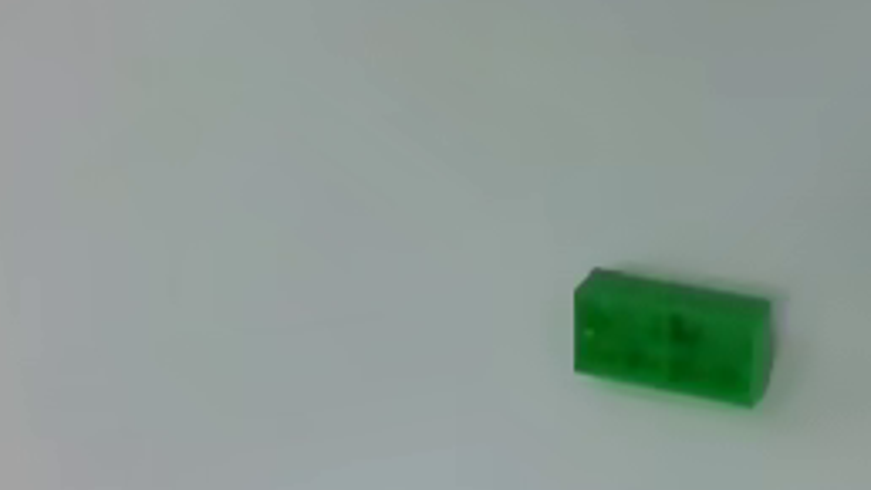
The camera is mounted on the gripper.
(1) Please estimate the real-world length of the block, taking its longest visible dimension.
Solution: around 3.3 centimeters
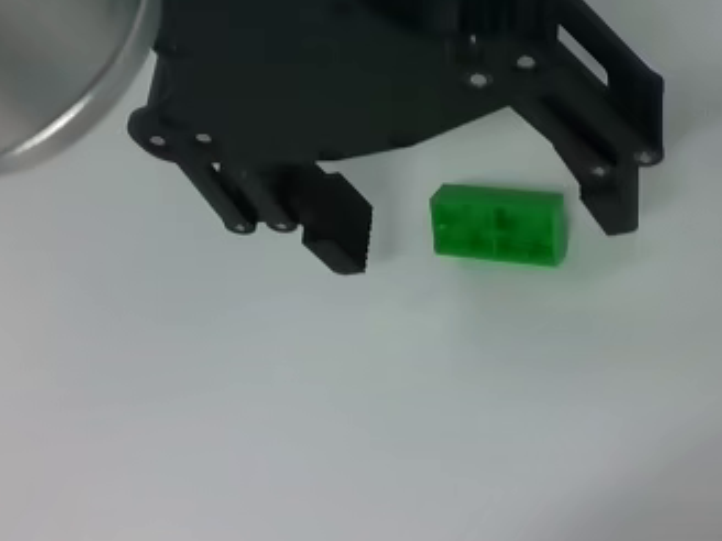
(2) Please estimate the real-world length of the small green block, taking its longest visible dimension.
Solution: around 3.4 centimeters
